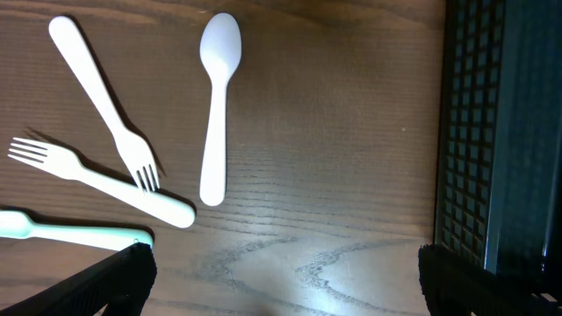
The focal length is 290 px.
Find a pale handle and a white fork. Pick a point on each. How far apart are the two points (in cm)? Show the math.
Pale handle: at (67, 38), depth: about 22.9 cm
White fork: at (51, 158), depth: about 24.5 cm
Offset across the image: about 10.1 cm
Depth offset = 24.5 - 22.9 = 1.6 cm
Straight-line distance = sqrt(offset across the image^2 + depth offset^2) = sqrt(10.1^2 + 1.6^2) = 10.2 cm
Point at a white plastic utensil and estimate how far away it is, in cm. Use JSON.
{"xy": [221, 39], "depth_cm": 22.8}
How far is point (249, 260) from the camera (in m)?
0.261
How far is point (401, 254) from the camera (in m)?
0.259
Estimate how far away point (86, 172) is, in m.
0.245
